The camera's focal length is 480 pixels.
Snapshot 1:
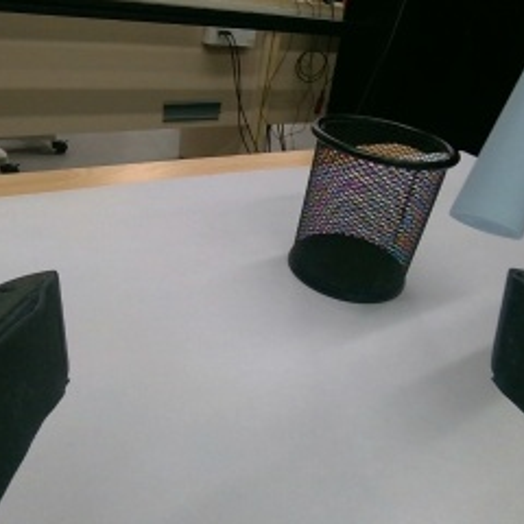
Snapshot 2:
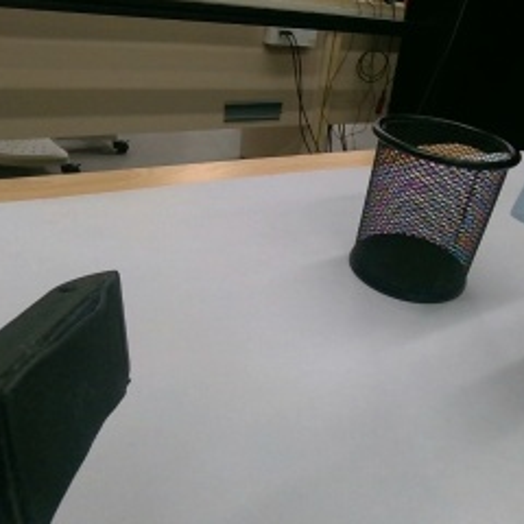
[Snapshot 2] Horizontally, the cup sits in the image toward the right.
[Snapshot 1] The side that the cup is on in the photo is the right.
